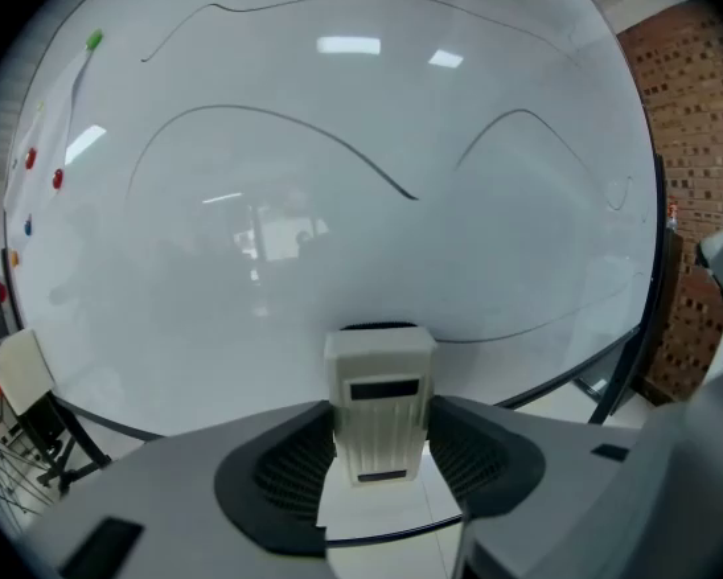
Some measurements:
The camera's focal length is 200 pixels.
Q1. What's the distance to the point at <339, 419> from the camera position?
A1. The camera sees the point at <339, 419> at a depth of 81 mm.

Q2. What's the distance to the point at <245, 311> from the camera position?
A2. The camera sees the point at <245, 311> at a depth of 122 mm.

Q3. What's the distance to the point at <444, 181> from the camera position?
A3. The camera sees the point at <444, 181> at a depth of 111 mm.

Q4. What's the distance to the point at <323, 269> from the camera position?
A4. The camera sees the point at <323, 269> at a depth of 119 mm.

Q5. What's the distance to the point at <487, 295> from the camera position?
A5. The camera sees the point at <487, 295> at a depth of 131 mm.

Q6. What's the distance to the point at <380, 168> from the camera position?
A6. The camera sees the point at <380, 168> at a depth of 107 mm.

